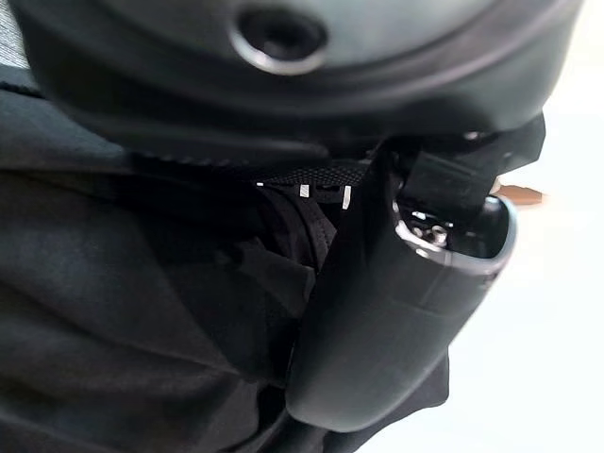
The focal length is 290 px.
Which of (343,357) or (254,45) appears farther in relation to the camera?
(343,357)

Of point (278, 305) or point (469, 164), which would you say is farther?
point (278, 305)

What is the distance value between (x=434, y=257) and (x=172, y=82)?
5.7 cm

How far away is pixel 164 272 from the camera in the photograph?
0.272ft

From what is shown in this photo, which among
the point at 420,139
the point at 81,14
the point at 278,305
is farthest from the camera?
the point at 278,305

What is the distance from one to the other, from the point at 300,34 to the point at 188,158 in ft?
0.138

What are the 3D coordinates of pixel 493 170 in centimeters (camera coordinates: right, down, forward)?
(3.8, -1.5, 6.2)

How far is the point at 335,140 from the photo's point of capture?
6.0cm

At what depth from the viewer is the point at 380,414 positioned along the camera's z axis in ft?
0.264

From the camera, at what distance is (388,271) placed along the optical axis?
0.062 metres

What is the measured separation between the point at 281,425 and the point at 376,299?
0.073 metres

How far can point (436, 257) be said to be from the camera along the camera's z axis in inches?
2.26

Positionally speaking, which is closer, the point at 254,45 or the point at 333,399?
the point at 254,45

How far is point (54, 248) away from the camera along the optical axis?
0.074 m

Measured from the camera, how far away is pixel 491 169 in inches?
2.44

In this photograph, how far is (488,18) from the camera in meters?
0.040

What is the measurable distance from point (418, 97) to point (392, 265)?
0.106 feet

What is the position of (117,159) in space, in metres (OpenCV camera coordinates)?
(-0.056, -0.022, 0.081)

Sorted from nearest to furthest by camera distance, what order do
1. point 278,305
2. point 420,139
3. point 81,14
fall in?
point 81,14 < point 420,139 < point 278,305

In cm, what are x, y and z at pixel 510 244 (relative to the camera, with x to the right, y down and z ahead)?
(4.2, 0.2, 6.2)

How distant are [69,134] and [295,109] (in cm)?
7.1

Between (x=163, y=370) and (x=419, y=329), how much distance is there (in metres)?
0.071

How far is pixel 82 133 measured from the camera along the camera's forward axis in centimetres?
8.1
